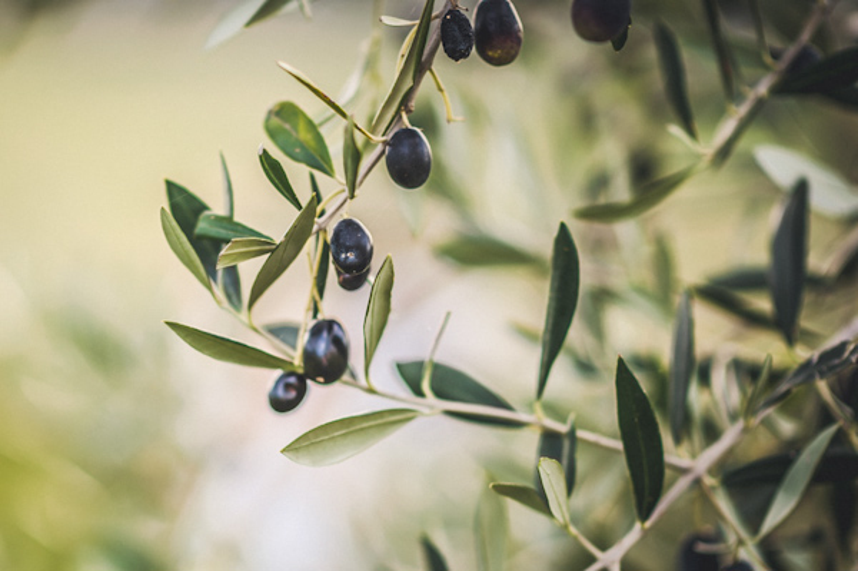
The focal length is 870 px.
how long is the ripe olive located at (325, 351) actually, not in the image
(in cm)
1.6 cm
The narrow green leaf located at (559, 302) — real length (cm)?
5.2 cm
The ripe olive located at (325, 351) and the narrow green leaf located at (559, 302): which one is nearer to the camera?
The ripe olive
